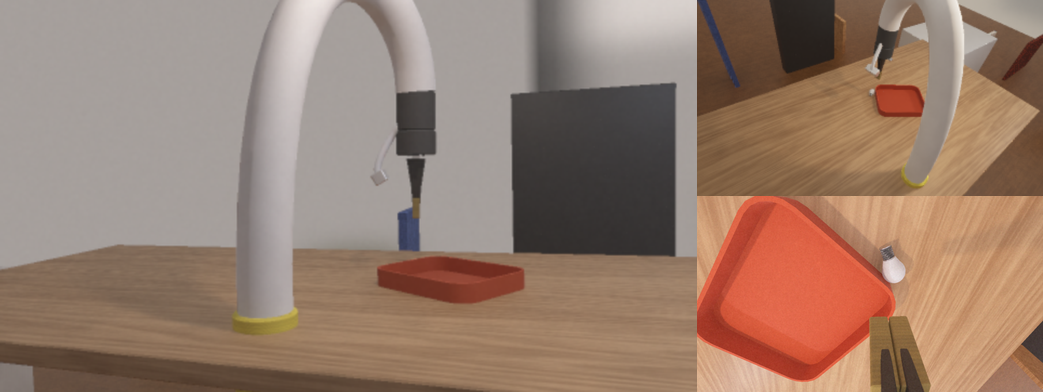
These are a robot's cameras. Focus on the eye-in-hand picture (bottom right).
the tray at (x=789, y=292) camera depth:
19.5 centimetres.
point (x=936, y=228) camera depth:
16.5 centimetres.
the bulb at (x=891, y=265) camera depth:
16.0 centimetres.
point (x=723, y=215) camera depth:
15.4 centimetres.
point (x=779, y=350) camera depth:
24.6 centimetres.
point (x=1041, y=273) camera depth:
19.2 centimetres.
